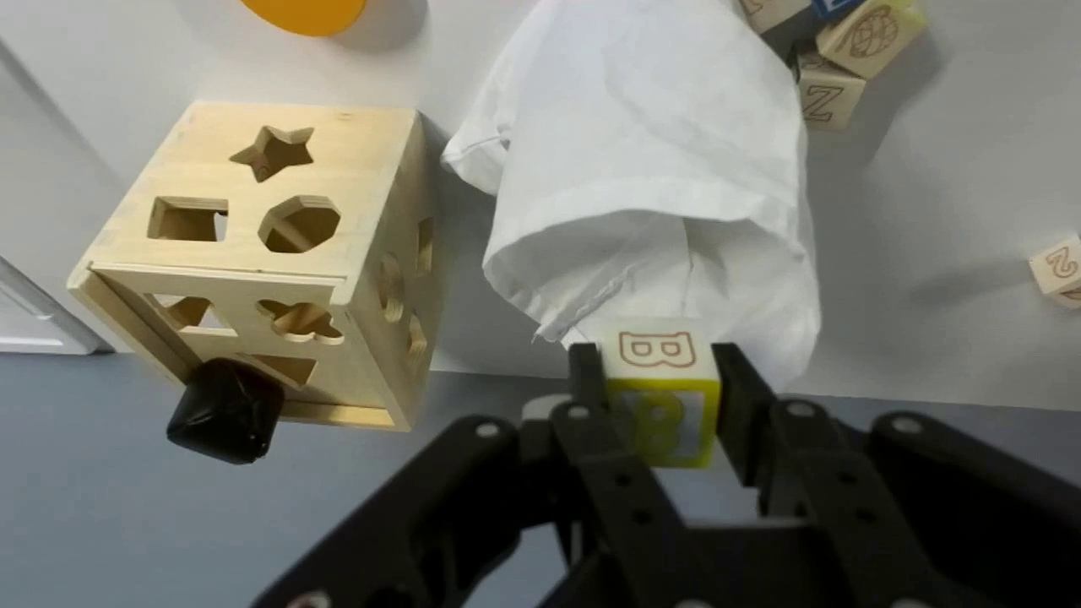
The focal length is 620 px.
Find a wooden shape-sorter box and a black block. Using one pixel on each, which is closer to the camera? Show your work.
Wooden shape-sorter box: pixel (243, 264), depth ≈ 29.2 cm
Black block: pixel (225, 412), depth ≈ 34.0 cm
Compare the depths: 29.2 < 34.0
Answer: wooden shape-sorter box
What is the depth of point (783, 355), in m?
0.182
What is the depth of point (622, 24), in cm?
22.2
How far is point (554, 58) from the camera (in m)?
0.232
